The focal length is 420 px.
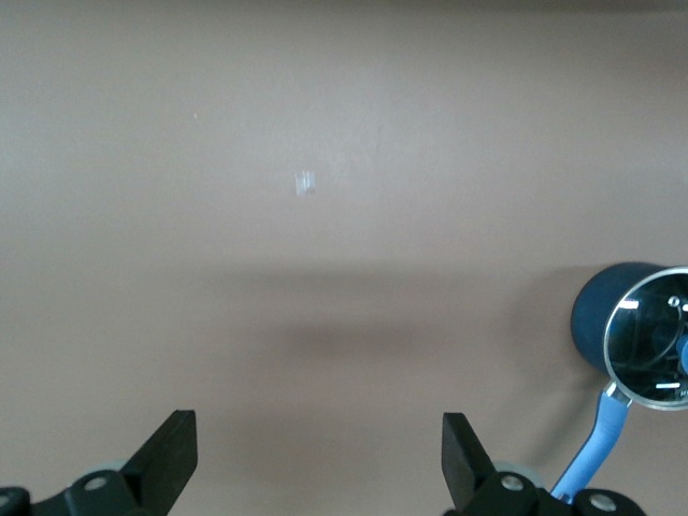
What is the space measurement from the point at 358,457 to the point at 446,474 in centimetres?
48.2

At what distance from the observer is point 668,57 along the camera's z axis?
0.511 m

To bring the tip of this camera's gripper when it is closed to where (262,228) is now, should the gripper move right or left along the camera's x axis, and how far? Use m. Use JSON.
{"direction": "left", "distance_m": 0.099}

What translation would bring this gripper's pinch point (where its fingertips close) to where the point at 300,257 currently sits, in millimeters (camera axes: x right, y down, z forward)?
(-51, -69, 381)

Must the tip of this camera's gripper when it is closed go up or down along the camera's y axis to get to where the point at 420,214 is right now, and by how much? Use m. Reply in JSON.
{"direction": "up", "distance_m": 0.125}

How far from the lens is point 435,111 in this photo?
520 mm

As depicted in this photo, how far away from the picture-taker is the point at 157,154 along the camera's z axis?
0.525 m

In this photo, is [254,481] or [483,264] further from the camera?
[254,481]

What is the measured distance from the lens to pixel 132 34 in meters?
0.504

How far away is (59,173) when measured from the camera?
528 mm

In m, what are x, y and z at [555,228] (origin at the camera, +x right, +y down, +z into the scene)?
(0.272, -0.045, 0.542)

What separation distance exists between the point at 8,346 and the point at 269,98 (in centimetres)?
48.5

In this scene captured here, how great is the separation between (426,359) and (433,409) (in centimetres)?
7.3

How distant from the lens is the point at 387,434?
58.2cm

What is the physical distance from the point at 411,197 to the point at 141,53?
0.378 m

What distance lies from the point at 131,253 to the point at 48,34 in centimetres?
28.0

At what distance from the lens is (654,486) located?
1.950 feet

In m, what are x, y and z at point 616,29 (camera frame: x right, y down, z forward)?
(0.330, -0.286, 0.506)

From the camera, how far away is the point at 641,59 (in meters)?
0.512

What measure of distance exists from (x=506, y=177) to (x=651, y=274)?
0.198 metres

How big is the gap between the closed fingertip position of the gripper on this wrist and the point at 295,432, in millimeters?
456

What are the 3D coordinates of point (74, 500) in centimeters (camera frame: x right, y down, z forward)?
(-6.5, 5.6, 9.8)

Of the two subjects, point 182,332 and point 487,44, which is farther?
point 182,332

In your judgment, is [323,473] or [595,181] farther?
[323,473]

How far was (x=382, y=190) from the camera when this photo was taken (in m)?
0.534
